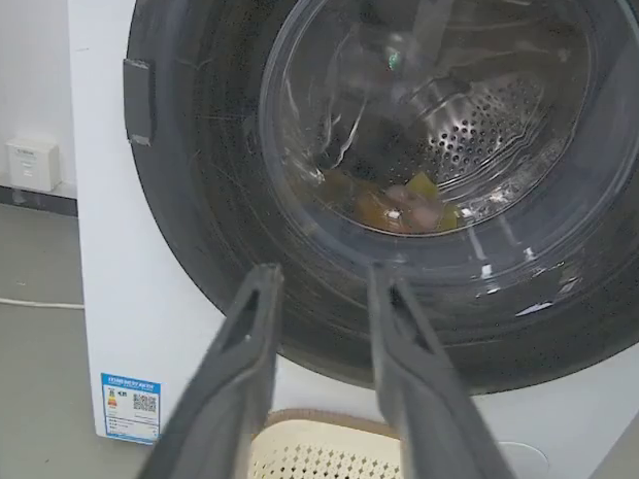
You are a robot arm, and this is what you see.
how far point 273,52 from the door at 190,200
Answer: 13.8 centimetres
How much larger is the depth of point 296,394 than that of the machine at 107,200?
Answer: 10.1 centimetres
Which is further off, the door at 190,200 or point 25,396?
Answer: point 25,396
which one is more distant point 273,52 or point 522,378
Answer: point 522,378
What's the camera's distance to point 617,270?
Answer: 41.3 centimetres
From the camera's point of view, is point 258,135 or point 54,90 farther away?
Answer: point 54,90
